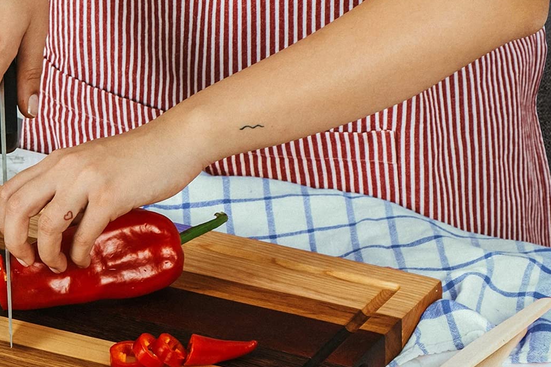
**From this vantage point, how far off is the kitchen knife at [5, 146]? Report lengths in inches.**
Roughly 64.2 in

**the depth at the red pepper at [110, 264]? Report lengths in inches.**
Roughly 63.4 in

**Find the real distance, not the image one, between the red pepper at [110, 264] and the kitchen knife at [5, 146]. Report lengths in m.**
Roughly 0.114 m

